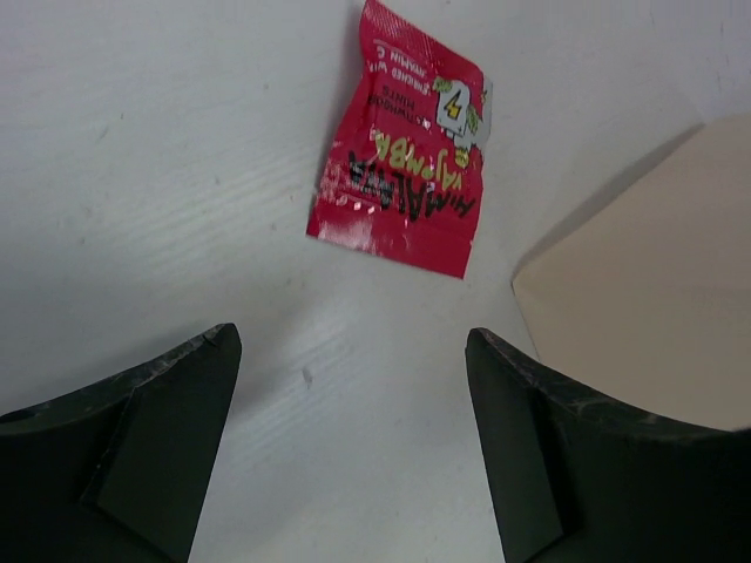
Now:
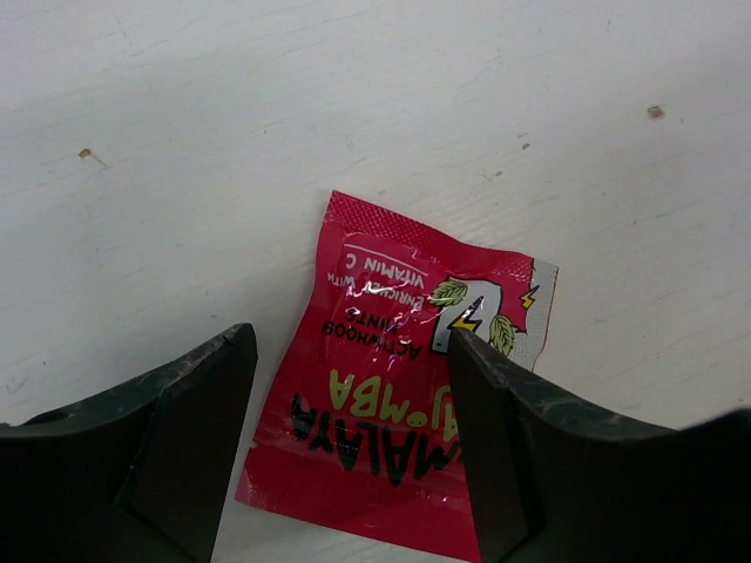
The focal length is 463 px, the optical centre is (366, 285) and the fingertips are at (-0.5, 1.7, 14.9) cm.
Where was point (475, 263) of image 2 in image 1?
[455, 66]
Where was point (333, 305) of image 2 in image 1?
[374, 82]
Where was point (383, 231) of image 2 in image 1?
[400, 33]
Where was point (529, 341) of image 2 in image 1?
[484, 127]
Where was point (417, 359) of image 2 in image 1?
[427, 128]
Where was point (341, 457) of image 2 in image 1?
[381, 198]
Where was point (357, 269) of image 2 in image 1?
[386, 58]
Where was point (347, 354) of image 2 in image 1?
[385, 120]
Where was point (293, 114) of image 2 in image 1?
out of view
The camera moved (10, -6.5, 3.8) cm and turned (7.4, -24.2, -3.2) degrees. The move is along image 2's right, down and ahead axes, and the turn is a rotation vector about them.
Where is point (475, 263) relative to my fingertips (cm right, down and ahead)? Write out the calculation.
Match in image 1: (455, 66)
Lens distortion: small
Corrected for the turn = (455, 66) rotated by (-7.4, 24.2, 3.2) degrees = (692, 113)
Shift in x = 692 - 475 = 217 px
Pixels from centre = 692 - 366 = 326 px
Depth = (focal length * move right - pixels from centre * move ahead) / shift = (463 * 10 - 326 * 3.8) / 217 = (4630 - 1238.8) / 217 = 3391.2 / 217 = 15.6 cm
Right of the camera = (x - centre x) * depth / focal length = (475 - 366) * 15.6 / 463 = 3.7 cm
Down from the camera = (y - centre y) * depth / focal length = (263 - 285) * 15.6 / 463 = -0.7 cm
Offset = (right, down, depth) - fingertips = (3.7, -0.7, 15.6) - (-0.5, 1.7, 14.9) = (4.2, -2.4, 0.7) cm
Between the fingers? no
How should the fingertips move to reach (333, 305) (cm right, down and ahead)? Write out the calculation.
Match in image 1: (374, 82)
Lens distortion: small
Corrected for the turn = (374, 82) rotated by (-7.4, 24.2, 3.2) degrees = (589, 140)
Shift in x = 589 - 333 = 256 px
Pixels from centre = 589 - 366 = 223 px
Depth = (focal length * move right - pixels from centre * move ahead) / shift = (463 * 10 - 223 * 3.8) / 256 = (4630 - 847.4) / 256 = 3782.6 / 256 = 14.8 cm
Right of the camera = (x - centre x) * depth / focal length = (333 - 366) * 14.8 / 463 = -1.1 cm
Down from the camera = (y - centre y) * depth / focal length = (305 - 285) * 14.8 / 463 = 0.6 cm
Offset = (right, down, depth) - fingertips = (-1.1, 0.6, 14.8) - (-0.5, 1.7, 14.9) = (-0.6, -1.1, -0.1) cm
Between the fingers? maybe
